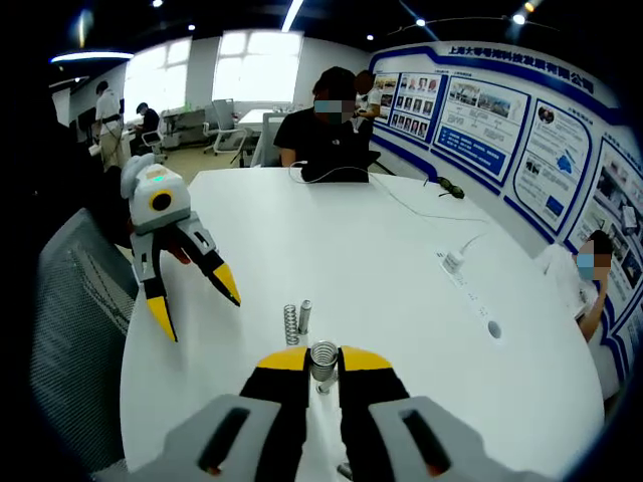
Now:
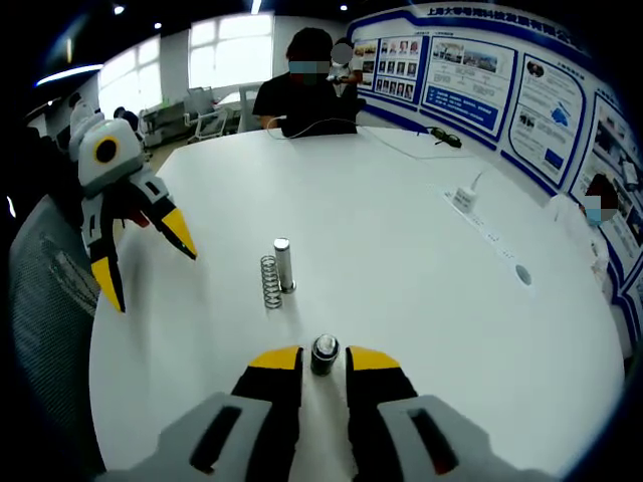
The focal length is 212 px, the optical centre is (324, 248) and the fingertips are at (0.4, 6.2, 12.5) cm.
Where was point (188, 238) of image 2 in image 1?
[234, 289]
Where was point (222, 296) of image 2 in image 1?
[252, 331]
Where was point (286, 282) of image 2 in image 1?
[303, 327]
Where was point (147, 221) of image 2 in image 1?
[188, 259]
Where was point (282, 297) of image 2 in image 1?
[299, 337]
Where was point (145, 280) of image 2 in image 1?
[181, 307]
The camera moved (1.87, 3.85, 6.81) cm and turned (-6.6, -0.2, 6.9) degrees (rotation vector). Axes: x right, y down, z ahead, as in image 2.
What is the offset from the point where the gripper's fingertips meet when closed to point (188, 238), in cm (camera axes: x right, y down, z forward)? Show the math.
In image 1: (234, 289)
Lens distortion: too large to triangulate
Depth by eye ~ 15.1 cm
Right of the camera ~ -11.4 cm
Down from the camera ~ -0.8 cm
Offset = (right, down, depth) - fingertips = (-11.4, -0.8, 15.1) - (0.4, 6.2, 12.5) = (-11.8, -7.0, 2.6) cm
Between the fingers? no
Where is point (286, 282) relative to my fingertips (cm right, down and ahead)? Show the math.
In image 1: (303, 327)
Lens distortion: small
Without the rotation = (303, 327) rotated by (6.6, 0.2, -6.9) degrees = (312, 302)
Shift in x = 312 - 286 = 26 px
Pixels from centre = 312 - 324 = -12 px
Depth = (focal length * move right - pixels from centre * move ahead) / shift = (212 * 1.87 - (-12) * 6.81) / 26 = (396.44 - (-81.72)) / 26 = 478.16 / 26 = 18.4 cm
Right of the camera = (x - centre x) * depth / focal length = (286 - 324) * 18.4 / 212 = -3.3 cm
Down from the camera = (y - centre y) * depth / focal length = (282 - 248) * 18.4 / 212 = 3.0 cm
Offset = (right, down, depth) - fingertips = (-3.3, 3.0, 18.4) - (0.4, 6.2, 12.5) = (-3.7, -3.2, 5.9) cm
Between the fingers? no
